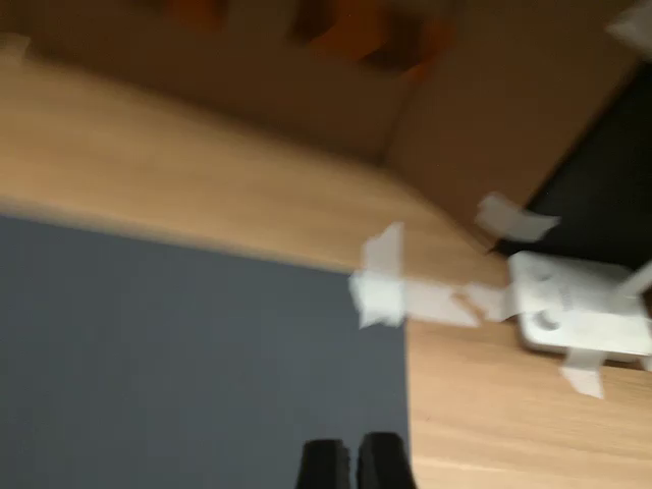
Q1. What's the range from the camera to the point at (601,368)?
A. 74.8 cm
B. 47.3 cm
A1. B. 47.3 cm

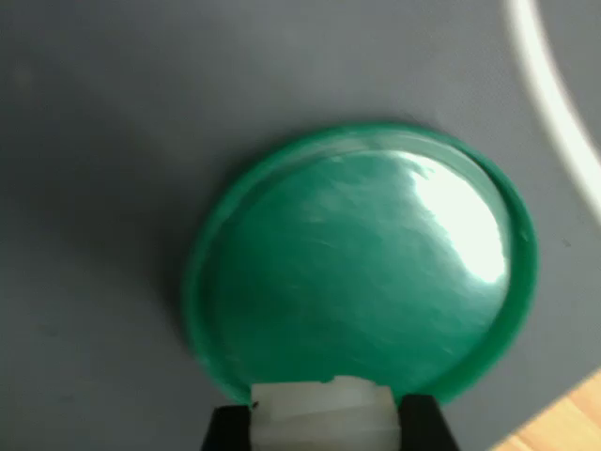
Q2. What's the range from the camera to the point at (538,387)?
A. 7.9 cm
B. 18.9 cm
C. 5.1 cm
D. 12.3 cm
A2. B. 18.9 cm

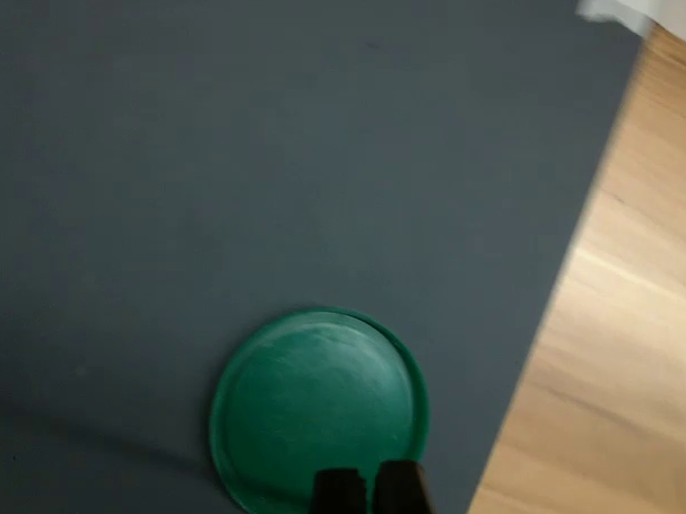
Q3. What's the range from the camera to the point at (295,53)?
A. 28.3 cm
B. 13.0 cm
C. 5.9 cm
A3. A. 28.3 cm

